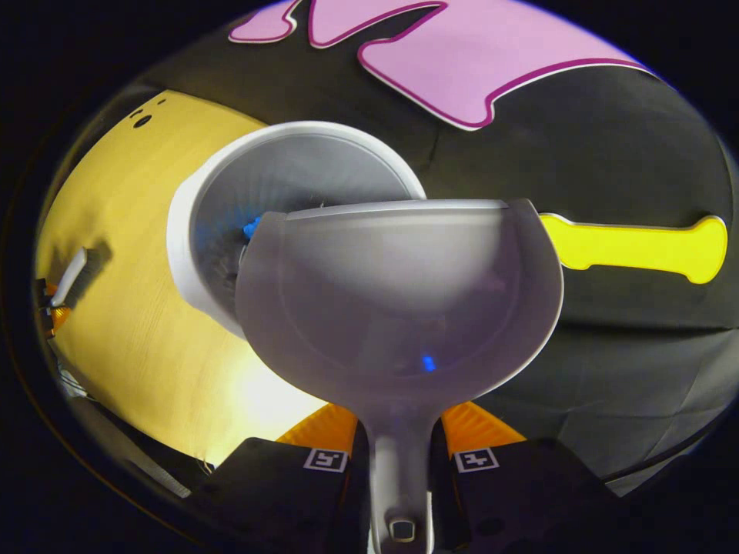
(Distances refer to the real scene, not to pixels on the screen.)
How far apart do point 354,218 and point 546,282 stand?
14.3 cm

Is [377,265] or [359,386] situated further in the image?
[377,265]

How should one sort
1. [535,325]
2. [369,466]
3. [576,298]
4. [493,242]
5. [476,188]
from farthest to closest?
[576,298]
[476,188]
[493,242]
[535,325]
[369,466]

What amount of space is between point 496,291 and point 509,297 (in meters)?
0.011

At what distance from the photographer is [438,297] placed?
0.539ft

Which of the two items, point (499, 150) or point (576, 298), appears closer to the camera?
point (499, 150)

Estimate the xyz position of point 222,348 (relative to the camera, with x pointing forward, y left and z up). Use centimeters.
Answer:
(31.4, 23.0, -12.0)

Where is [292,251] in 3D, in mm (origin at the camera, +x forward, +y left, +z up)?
(182, 60, 22)

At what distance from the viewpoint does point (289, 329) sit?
160 mm

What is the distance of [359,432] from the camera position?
8.8 cm

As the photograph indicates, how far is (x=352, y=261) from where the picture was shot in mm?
175

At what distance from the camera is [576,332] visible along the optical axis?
0.457m

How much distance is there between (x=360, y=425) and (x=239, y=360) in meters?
0.315

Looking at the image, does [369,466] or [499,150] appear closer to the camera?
[369,466]

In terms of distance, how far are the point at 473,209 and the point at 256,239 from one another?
16.0cm

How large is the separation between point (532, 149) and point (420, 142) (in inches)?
4.80

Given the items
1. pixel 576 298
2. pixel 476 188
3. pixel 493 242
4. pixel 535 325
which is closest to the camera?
pixel 535 325

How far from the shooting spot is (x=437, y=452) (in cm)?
6.9

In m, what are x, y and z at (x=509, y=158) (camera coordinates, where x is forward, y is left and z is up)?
(0.187, -0.134, 0.135)

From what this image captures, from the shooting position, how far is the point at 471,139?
0.191m

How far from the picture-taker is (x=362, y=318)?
169 mm

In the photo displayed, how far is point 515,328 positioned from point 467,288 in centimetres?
4.6

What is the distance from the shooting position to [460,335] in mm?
153
